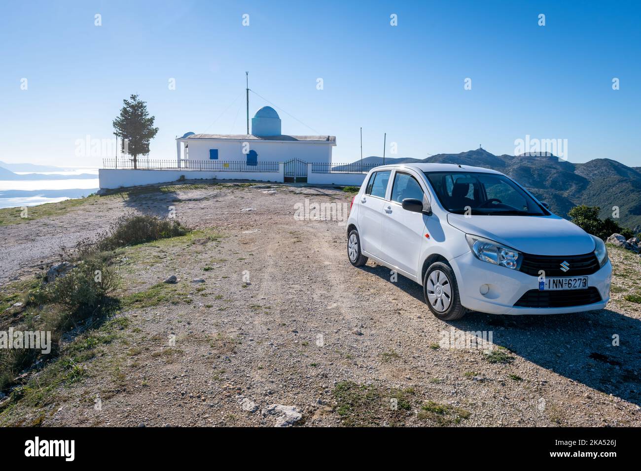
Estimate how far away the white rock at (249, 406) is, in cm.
327.9
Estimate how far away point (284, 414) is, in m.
3.17
